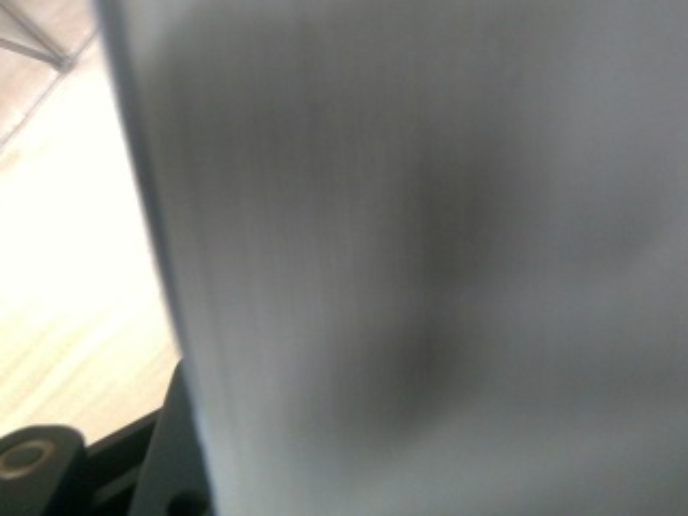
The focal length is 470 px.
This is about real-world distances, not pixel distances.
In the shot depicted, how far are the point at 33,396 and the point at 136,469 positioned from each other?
270 millimetres

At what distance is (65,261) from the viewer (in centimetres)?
25.7

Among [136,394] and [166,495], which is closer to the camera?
[166,495]

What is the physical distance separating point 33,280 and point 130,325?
2.31 inches

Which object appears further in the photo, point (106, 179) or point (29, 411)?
point (29, 411)

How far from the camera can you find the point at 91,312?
0.27 m

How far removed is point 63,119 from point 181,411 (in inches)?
9.39

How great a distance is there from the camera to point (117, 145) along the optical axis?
24.7 cm

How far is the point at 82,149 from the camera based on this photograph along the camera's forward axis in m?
0.24

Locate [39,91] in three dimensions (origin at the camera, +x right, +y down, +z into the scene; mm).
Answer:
(-159, -87, 236)

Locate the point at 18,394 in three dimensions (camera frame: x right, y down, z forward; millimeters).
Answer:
(-195, 82, 270)

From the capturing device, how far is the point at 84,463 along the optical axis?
56 millimetres

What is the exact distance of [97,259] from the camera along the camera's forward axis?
0.26 m

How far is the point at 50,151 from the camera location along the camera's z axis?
244 mm

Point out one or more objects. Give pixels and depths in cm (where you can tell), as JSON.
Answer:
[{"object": "book", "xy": [476, 259]}, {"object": "table", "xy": [37, 299], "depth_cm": 26.0}]

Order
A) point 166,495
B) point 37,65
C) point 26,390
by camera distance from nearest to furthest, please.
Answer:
1. point 166,495
2. point 37,65
3. point 26,390

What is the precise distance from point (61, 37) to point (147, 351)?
0.18 metres

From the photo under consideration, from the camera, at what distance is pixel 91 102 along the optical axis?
0.24 m
